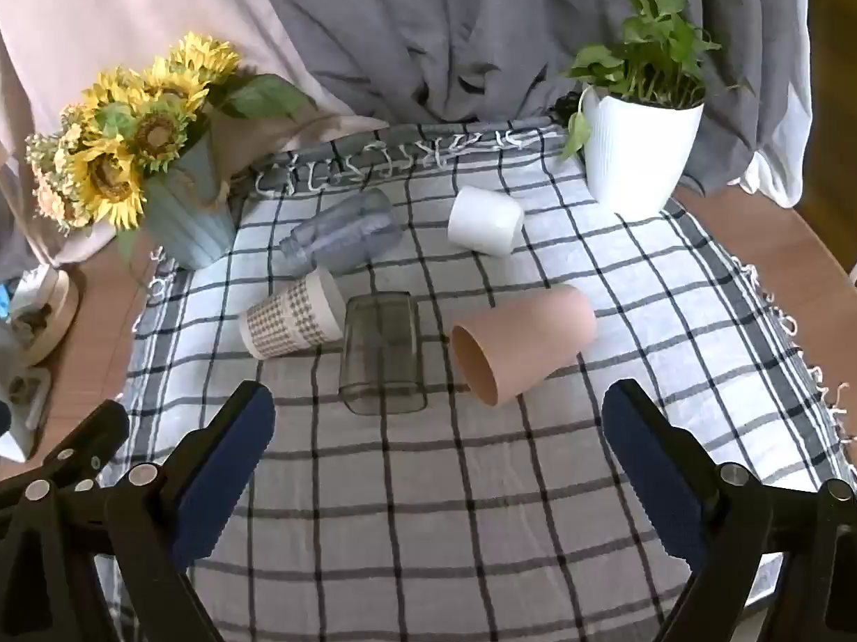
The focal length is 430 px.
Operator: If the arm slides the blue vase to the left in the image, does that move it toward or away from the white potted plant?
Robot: Away from.
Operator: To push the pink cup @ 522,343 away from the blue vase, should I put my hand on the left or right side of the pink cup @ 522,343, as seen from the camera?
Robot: Left.
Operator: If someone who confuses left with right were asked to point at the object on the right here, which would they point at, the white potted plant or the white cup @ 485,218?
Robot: The white cup.
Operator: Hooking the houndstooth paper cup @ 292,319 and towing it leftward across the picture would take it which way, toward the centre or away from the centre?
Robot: Away from the centre.
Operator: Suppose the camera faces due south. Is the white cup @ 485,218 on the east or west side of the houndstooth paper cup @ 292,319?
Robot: West.
